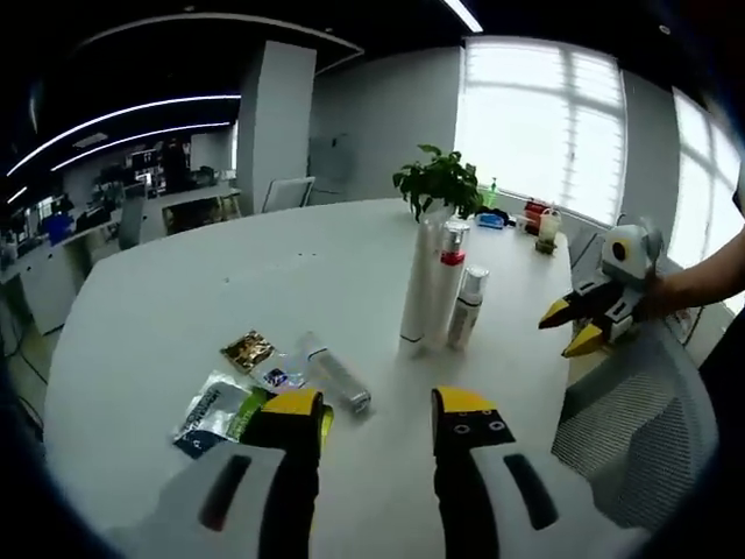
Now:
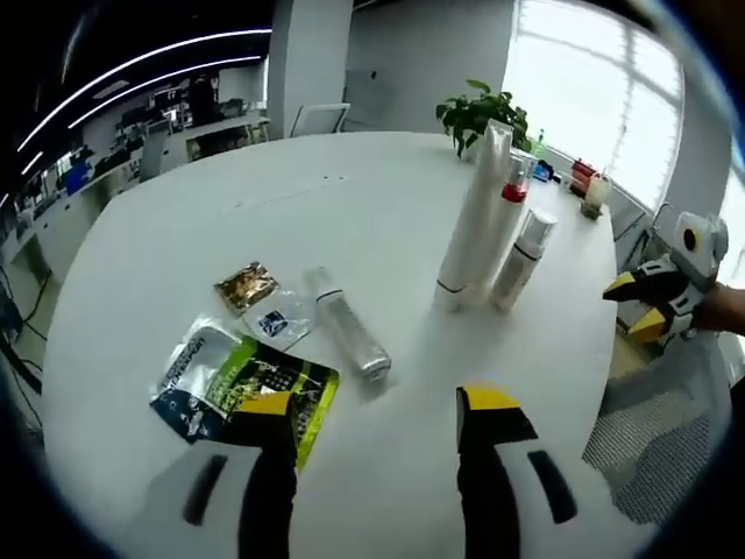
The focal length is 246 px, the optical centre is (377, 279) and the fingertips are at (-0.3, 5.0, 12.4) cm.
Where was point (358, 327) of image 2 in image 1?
[343, 373]
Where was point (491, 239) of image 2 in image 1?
[439, 296]
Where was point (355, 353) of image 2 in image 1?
[344, 389]
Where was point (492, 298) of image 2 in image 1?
[448, 341]
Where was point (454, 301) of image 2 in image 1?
[416, 348]
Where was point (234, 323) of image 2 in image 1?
[243, 378]
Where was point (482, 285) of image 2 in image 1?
[438, 332]
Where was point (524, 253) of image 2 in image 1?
[466, 302]
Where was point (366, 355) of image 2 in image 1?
[352, 391]
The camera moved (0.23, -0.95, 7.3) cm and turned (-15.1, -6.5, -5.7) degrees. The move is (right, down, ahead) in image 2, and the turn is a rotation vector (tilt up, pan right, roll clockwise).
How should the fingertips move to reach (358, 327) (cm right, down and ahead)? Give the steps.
Match in image 1: (343, 373)
Lens distortion: too large to triangulate
Estimated depth ≈ 19.4 cm
Right of the camera = (x − centre x) × depth / focal length = (358 − 377) × 19.4 / 246 = -1.5 cm
Down from the camera = (y − centre y) × depth / focal length = (327 − 279) × 19.4 / 246 = 3.8 cm
From the fingertips = (right, down, depth) − fingertips = (-1.5, 3.8, 19.4) − (-0.3, 5.0, 12.4) = (-1.2, -1.2, 7.0) cm
Would the fingertips close on that exact spot? no
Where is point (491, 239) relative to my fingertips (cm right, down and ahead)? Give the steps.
Match in image 1: (439, 296)
Lens distortion: too large to triangulate
Estimated depth ≈ 23.5 cm
Right of the camera ≈ 11.9 cm
Down from the camera ≈ -4.1 cm
From the fingertips = (right, down, depth) − fingertips = (11.9, -4.1, 23.5) − (-0.3, 5.0, 12.4) = (12.2, -9.1, 11.1) cm
Would the fingertips close on that exact spot? no
